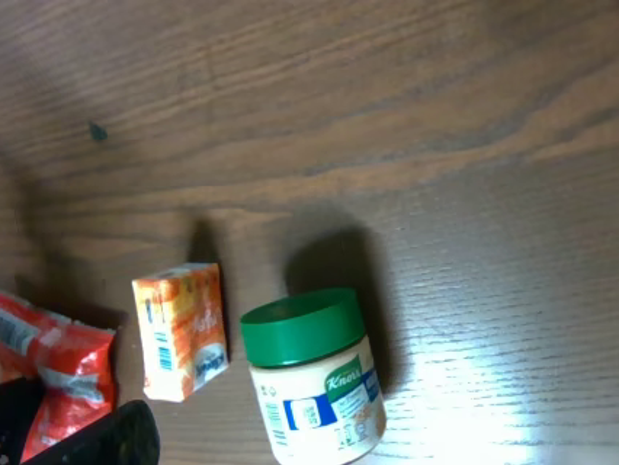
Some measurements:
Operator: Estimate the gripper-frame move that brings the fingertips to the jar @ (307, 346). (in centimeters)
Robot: left 3.7cm; down 6.3cm; forward 12.0cm
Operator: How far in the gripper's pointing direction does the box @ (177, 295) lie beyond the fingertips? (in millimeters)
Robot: approx. 169mm
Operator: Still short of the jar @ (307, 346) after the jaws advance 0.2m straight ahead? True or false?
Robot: false
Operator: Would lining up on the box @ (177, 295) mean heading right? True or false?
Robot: false
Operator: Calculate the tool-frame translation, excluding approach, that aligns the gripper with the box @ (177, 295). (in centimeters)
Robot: left 12.0cm; down 6.2cm
